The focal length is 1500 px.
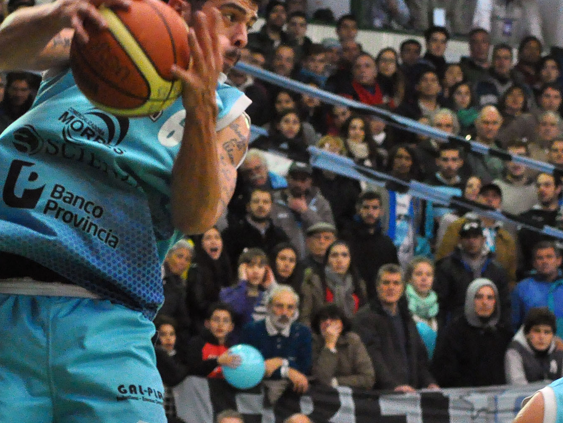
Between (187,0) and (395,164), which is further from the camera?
(395,164)

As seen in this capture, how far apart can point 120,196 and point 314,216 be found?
9.60m

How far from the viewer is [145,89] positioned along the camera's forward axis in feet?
11.9

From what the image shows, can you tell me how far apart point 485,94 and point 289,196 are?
15.3 feet

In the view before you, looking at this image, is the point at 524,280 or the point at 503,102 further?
the point at 503,102

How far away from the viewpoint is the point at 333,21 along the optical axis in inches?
784

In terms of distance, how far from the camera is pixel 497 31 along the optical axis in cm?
2061

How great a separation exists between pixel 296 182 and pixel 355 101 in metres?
1.64

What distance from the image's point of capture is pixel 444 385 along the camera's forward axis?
12489 millimetres

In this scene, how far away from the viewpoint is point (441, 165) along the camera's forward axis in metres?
14.7

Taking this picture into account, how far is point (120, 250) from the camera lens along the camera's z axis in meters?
4.01

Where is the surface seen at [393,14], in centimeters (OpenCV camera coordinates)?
(152, -268, 2044)

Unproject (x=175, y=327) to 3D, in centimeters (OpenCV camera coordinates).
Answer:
(-80, 88, 1137)

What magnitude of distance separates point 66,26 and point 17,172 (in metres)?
0.46

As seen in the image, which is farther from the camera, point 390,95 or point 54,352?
point 390,95

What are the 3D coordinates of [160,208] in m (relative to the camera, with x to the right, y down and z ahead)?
(-0.33, -0.01, 4.11)

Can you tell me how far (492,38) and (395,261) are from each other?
7862 mm

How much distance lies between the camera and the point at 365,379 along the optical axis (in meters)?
11.9

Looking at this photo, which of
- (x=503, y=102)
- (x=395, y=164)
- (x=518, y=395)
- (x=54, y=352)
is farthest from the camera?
(x=503, y=102)

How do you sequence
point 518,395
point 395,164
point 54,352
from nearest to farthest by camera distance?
point 54,352
point 518,395
point 395,164

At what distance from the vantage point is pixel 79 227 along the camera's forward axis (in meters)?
3.95

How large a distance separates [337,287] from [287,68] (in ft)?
12.6

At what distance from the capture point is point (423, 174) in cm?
1477
